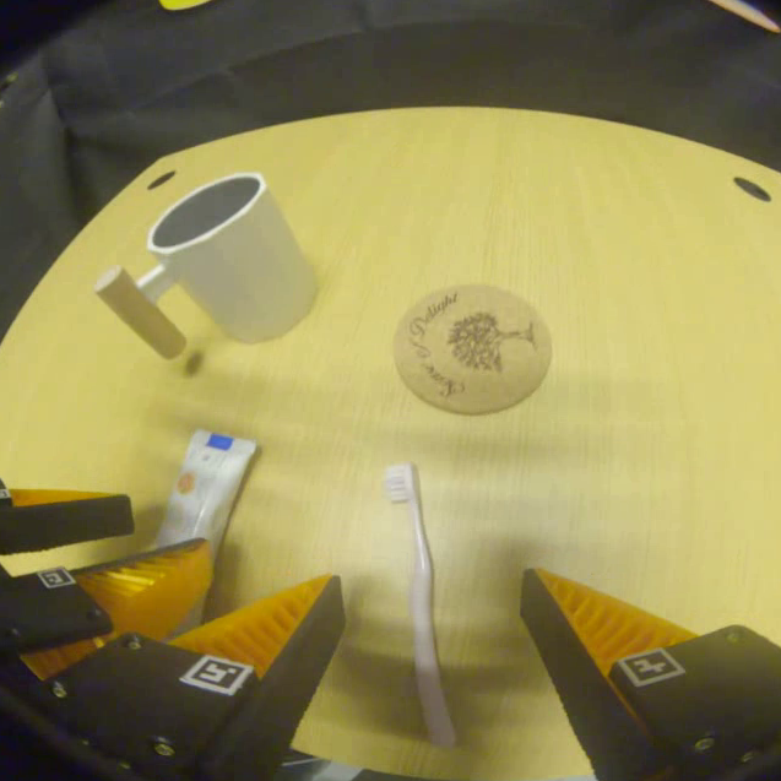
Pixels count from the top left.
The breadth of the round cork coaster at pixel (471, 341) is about 10.1 cm.
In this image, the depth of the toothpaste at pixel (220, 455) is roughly 23.5 cm.
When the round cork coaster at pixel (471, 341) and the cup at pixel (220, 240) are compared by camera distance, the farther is the round cork coaster.
